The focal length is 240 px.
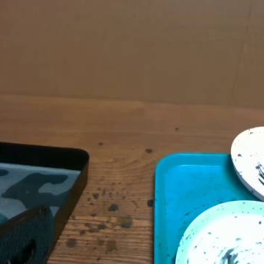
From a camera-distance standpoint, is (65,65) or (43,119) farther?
(65,65)

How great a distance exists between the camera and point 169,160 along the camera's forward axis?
374 millimetres

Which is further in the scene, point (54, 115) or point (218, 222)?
point (54, 115)

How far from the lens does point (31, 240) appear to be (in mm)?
86

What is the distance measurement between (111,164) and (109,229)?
0.12 metres

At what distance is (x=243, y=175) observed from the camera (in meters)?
0.31

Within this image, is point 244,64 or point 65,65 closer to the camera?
point 244,64

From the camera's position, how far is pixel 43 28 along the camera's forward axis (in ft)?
1.83

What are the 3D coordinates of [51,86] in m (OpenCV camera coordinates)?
(-0.195, -0.111, 0.625)

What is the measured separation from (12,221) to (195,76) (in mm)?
534

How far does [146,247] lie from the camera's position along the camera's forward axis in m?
0.26

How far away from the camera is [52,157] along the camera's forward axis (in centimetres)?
36.8

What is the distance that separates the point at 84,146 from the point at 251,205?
29.2 cm

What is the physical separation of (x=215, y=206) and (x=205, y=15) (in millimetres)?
403

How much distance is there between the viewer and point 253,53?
50.7 cm

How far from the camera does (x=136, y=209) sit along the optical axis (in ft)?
1.02

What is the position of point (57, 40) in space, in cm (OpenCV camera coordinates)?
(-16.4, -20.5, 56.5)

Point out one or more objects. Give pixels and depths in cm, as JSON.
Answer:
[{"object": "black tray", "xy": [79, 180], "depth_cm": 32.2}]
